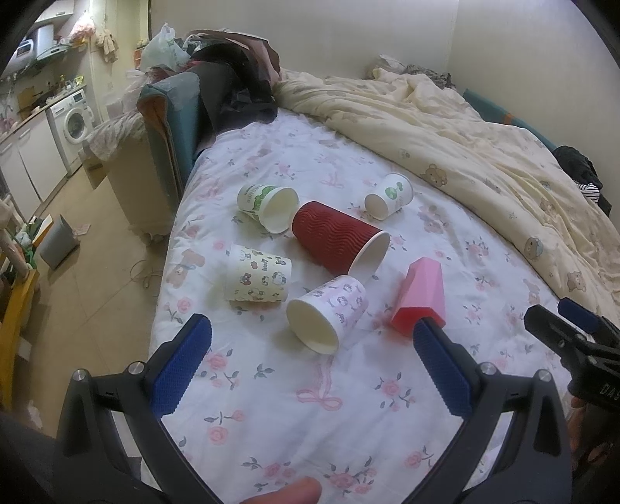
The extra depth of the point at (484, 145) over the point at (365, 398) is four hundred twenty millimetres.
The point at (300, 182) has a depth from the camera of four hundred sixty-two millimetres.
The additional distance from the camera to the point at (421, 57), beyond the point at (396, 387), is eight hundred eighty-eight millimetres.
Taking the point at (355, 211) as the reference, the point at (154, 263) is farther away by four hundred thirty-two millimetres.
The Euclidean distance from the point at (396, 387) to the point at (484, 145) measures eight hundred sixty-two millimetres.
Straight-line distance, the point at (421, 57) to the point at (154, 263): two thousand fourteen millimetres.
